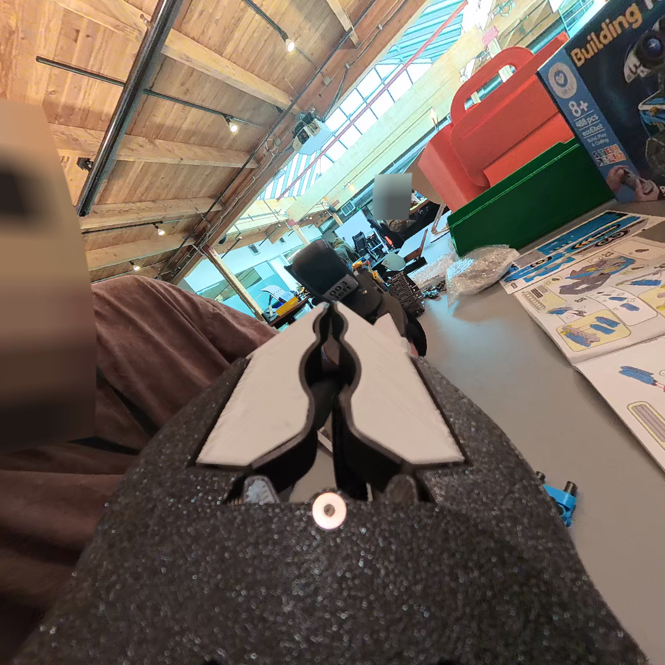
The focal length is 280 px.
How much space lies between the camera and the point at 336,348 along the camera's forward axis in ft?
0.97

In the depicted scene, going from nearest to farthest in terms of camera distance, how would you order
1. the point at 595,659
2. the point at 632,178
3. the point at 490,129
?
the point at 595,659
the point at 632,178
the point at 490,129

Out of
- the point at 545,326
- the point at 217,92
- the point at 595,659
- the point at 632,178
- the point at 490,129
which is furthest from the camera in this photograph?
the point at 217,92

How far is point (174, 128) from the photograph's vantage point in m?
3.57

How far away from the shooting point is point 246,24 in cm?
303.2

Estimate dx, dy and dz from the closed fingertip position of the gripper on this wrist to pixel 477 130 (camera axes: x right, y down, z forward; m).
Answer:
(0.317, -0.425, 0.456)

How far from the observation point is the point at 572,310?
0.26 meters

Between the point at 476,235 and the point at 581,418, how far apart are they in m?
0.41

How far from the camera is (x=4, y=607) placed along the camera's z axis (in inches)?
8.66

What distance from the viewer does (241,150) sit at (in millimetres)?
4739

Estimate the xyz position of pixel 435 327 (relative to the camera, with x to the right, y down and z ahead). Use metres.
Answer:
(0.169, -0.009, 0.458)

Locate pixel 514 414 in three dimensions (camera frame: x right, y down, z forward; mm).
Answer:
(147, 66, 226)

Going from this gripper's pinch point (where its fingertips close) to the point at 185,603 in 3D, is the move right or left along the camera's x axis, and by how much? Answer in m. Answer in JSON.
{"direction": "left", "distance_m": 0.021}

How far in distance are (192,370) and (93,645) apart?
0.42 meters

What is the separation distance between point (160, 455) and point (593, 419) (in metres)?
0.24

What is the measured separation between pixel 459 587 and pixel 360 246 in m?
4.87

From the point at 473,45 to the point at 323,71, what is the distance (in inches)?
107.34

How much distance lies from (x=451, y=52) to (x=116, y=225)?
6.24 meters

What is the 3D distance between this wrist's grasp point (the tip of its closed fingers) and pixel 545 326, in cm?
22.9

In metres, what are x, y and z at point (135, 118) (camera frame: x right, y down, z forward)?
(-2.216, -2.403, 3.140)

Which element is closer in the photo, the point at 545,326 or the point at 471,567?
the point at 471,567

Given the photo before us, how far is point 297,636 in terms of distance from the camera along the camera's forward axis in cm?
3.8

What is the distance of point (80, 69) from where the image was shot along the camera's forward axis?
241.2 cm

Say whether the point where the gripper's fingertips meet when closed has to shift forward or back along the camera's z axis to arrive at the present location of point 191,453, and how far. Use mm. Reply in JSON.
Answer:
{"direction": "back", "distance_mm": 87}

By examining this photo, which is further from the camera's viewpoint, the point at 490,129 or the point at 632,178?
the point at 490,129

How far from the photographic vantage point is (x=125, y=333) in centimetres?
37.8

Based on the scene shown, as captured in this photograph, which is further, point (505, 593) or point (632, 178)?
point (632, 178)
